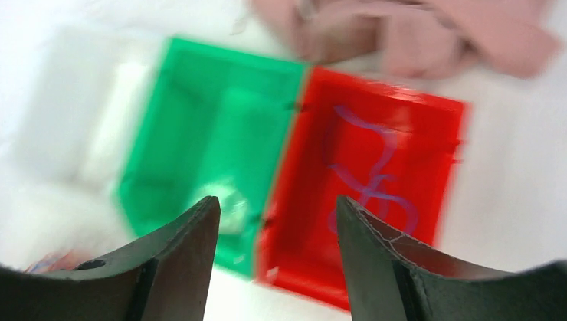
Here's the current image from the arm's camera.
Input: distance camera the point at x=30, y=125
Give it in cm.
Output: 37.0 cm
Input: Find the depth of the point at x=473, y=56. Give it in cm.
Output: 28.4 cm
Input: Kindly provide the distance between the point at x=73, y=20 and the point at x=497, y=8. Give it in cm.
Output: 43.3 cm
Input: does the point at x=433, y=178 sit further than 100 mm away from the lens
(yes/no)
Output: yes
